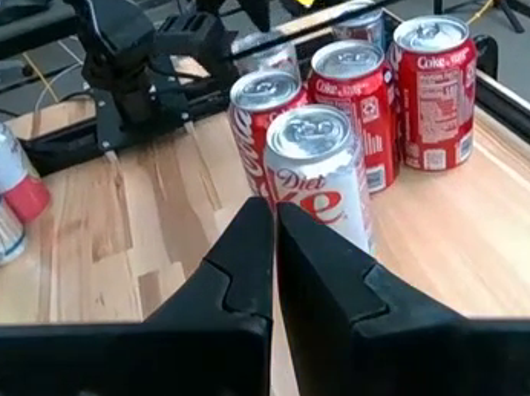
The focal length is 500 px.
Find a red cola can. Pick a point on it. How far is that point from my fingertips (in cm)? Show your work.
Where the fingertips would meet: at (284, 217), depth ~ 10.9 cm
Red cola can: at (268, 94), depth ~ 36.5 cm
Ahead = object depth - fingertip depth = 36.5 - 10.9 = 25.6 cm
Right of the fingertips ~ 1.3 cm
Down from the fingertips ~ -4.7 cm
Total distance = sqrt(ahead**2 + right**2 + down**2) = sqrt(25.6**2 + 1.3**2 + (-4.7)**2) = 26.1 cm
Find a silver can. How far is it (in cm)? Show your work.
Location: (313, 155)
Edges: (273, 188), (363, 175)
Apparent size = sqrt((363 - 273)**2 + (188 - 175)**2) = 91 px
Physical size ~ 5.8 cm
Distance from the camera = focal length * physical size / apparent size = 500 * 5.8 / 91 = 31.9 cm
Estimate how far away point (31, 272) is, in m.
0.515
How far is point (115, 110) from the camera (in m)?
0.681
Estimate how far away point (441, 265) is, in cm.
35.9
